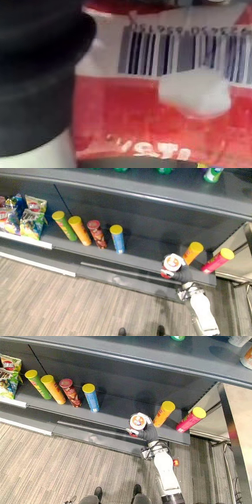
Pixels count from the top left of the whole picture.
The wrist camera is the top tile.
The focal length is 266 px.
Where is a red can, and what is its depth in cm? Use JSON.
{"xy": [195, 80], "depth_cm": 8.7}
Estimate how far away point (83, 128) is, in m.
0.09
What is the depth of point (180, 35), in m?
0.09
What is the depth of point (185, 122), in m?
0.09
